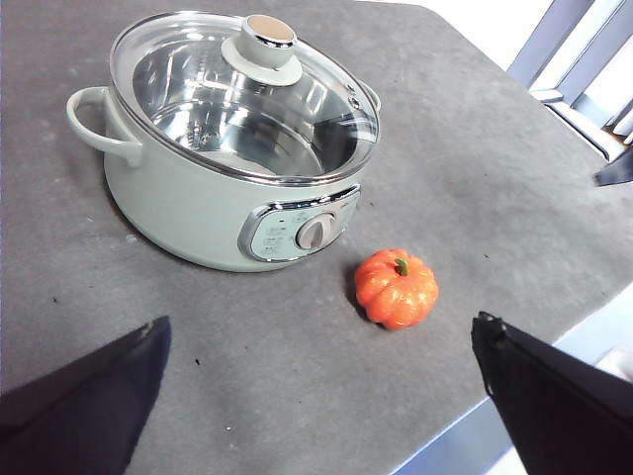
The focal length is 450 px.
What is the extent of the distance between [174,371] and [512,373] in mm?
310

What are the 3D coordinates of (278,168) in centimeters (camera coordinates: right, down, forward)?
(-5.3, -8.0, 52.1)

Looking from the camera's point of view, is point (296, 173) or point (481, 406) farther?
point (296, 173)

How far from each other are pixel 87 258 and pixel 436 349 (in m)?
0.344

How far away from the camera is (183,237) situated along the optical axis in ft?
1.263

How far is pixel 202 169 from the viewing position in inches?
12.97

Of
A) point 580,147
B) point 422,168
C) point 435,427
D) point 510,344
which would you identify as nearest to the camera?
point 510,344

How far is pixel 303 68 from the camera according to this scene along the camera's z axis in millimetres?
469

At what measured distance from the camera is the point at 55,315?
360mm

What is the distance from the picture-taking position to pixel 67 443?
0.086m

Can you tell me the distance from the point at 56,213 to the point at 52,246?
39mm

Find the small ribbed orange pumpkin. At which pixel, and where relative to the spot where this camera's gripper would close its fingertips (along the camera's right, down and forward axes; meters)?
(396, 288), offset (0.070, 0.022, 0.298)

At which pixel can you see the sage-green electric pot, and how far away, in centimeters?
[188,208], 36.0 centimeters

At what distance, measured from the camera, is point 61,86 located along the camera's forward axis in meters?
0.526

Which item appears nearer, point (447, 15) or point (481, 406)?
point (481, 406)

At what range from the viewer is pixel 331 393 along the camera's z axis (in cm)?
39.4

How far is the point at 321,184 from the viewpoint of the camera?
36.1cm

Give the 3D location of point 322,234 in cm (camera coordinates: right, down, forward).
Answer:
(-0.1, -0.3, 39.6)

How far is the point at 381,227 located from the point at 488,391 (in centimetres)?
43.6
